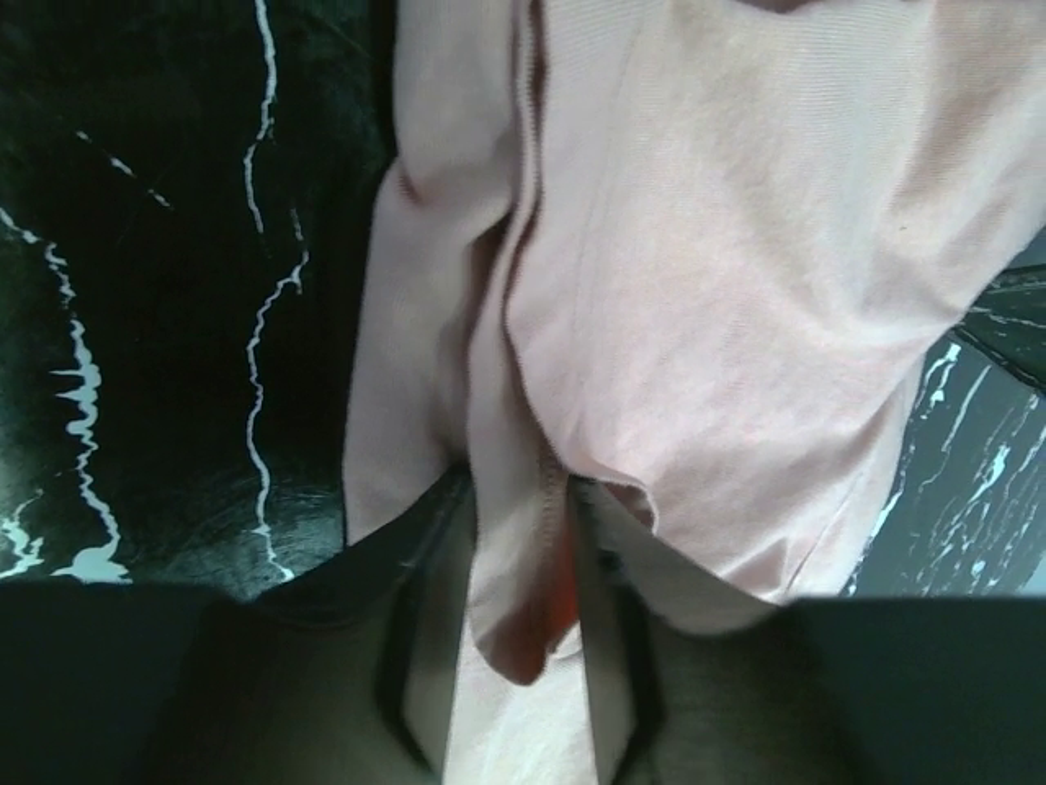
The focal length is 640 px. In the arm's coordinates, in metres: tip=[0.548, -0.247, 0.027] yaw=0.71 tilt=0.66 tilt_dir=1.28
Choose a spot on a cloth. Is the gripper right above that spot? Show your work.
Cloth: at (683, 233)
Where the gripper would land: (517, 481)
Offset right in the picture ≈ 0.046 m
Offset up in the picture ≈ 0.051 m
Picture right, in the arm's axes = (cos(yaw), sin(yaw)) = (cos(0.71), sin(0.71)) = (0.758, 0.652)
Picture up, in the arm's axes = (-sin(yaw), cos(yaw)) = (-0.652, 0.758)
Move = offset right × picture right + offset up × picture up = 0.046 × (0.758, 0.652) + 0.051 × (-0.652, 0.758) = (0.002, 0.069) m
Target = tip + move = (0.548, -0.247) + (0.002, 0.069) = (0.550, -0.178) m
Distance to move = √(0.002² + 0.069²) = 0.069 m
Lined up (within 0.02 m)? 0.069 ≥ 0.02, so no
